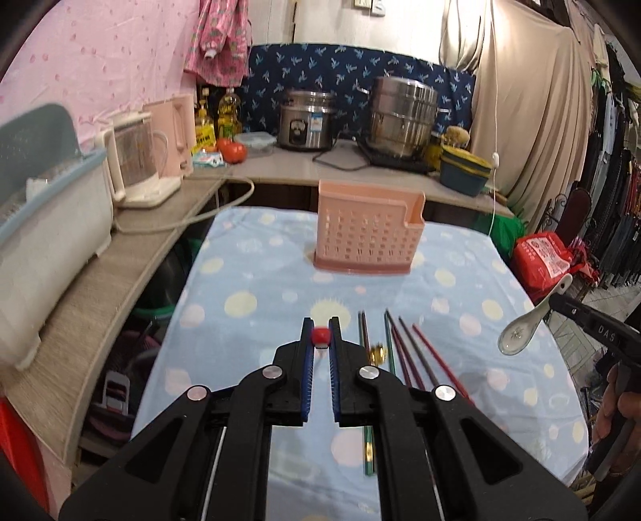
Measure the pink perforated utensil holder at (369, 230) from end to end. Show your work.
True size ~ 15.8 cm
Opposite edges: (365, 273), (373, 185)
Size in the image = sqrt((373 - 365)**2 + (273 - 185)**2) = 88 px
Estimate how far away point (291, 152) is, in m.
0.940
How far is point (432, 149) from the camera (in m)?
0.963
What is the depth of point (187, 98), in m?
0.450
